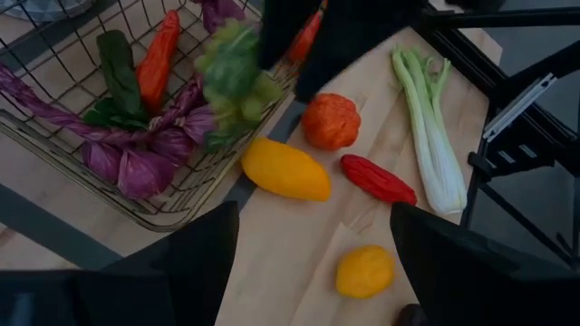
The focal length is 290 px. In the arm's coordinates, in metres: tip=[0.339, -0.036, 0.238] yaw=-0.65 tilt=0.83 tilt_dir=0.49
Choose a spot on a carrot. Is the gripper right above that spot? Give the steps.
Carrot: at (159, 56)
Spot straight below the gripper: (208, 261)
Error right in the picture ≈ -0.082 m
Error up in the picture ≈ 0.207 m
Picture right, in the arm's axes = (cos(yaw), sin(yaw)) = (cos(-0.65), sin(-0.65)) = (0.796, -0.605)
Picture up, in the arm's axes = (-sin(yaw), cos(yaw)) = (0.605, 0.796)
Move = error right × picture right + error up × picture up = -0.082 × (0.796, -0.605) + 0.207 × (0.605, 0.796) = (0.060, 0.214) m
Goal = tip + move = (0.339, -0.036) + (0.060, 0.214) = (0.399, 0.178) m
Distance to move = √(0.060² + 0.214²) = 0.222 m
Lined up (within 0.02 m)? 0.222 ≥ 0.02, so no
